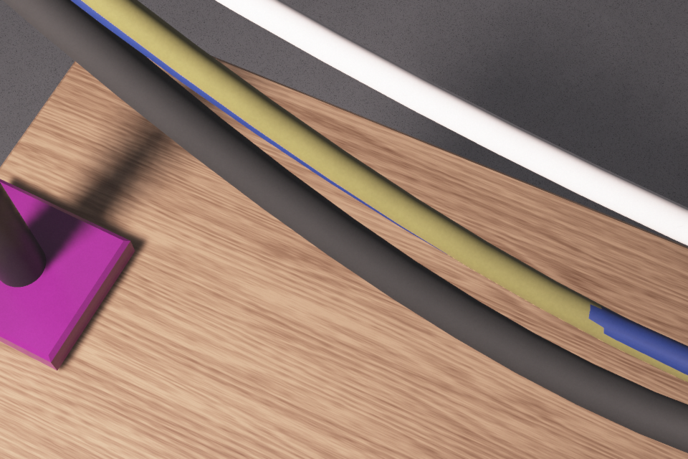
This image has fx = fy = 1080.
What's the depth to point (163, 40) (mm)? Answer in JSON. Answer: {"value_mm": 237}
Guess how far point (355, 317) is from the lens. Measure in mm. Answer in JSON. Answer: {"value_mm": 488}
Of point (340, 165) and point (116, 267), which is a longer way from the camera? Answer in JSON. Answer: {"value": "point (116, 267)"}
